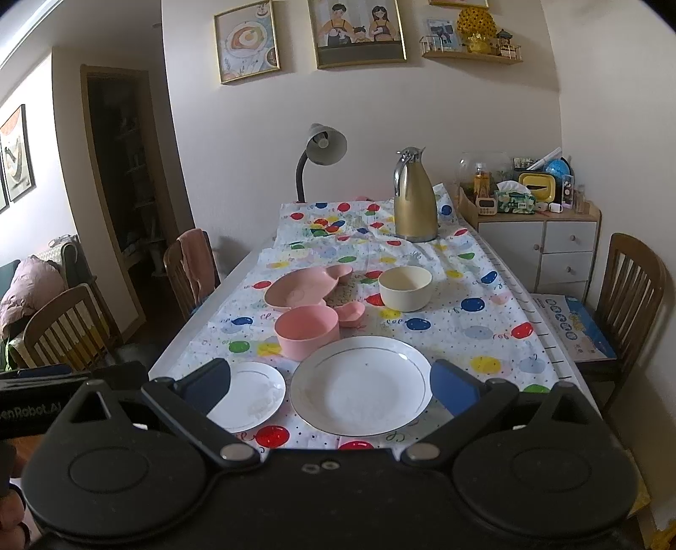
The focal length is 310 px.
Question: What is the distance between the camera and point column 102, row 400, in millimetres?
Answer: 65

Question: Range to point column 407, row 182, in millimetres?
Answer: 865

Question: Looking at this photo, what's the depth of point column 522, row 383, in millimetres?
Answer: 390

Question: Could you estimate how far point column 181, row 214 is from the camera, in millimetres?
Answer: 2731

